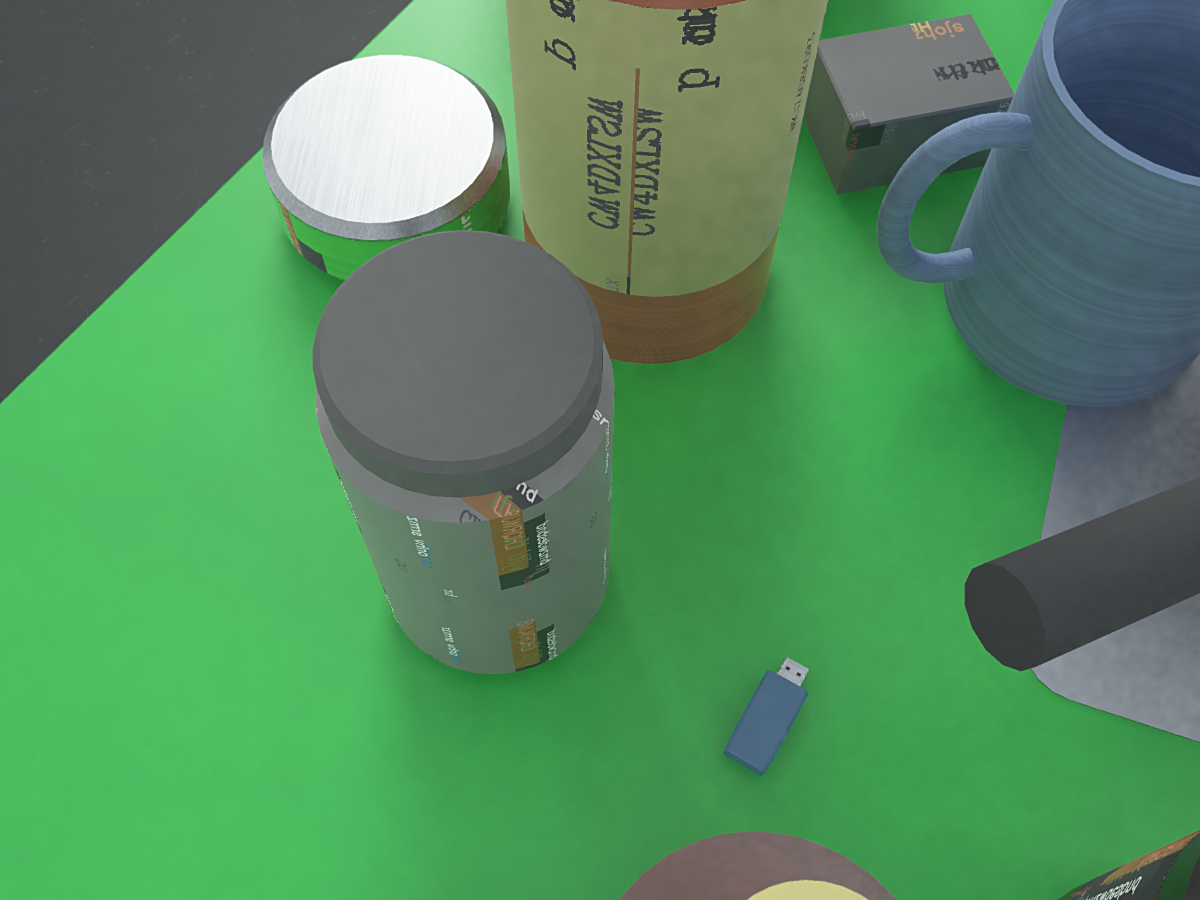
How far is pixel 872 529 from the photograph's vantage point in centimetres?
39.4

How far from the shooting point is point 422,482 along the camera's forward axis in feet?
0.86

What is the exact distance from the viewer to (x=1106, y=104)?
413 mm

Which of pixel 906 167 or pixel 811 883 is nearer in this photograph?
pixel 811 883

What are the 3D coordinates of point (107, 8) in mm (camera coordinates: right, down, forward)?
(-638, -572, 1587)

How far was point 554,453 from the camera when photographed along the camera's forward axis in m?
0.27

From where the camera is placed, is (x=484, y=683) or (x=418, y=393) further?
(x=484, y=683)

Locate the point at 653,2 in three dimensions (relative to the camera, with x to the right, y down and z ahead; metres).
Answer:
(0.012, -0.104, 0.286)

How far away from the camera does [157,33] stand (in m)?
1.57

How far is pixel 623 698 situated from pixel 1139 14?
264 mm

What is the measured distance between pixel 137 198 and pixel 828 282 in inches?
47.27

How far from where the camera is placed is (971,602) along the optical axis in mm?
244

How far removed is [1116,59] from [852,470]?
15.7 cm

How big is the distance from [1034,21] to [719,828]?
0.35 metres

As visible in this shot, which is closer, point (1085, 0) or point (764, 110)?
point (764, 110)

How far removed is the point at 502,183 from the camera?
433mm

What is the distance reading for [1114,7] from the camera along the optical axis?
0.38 meters
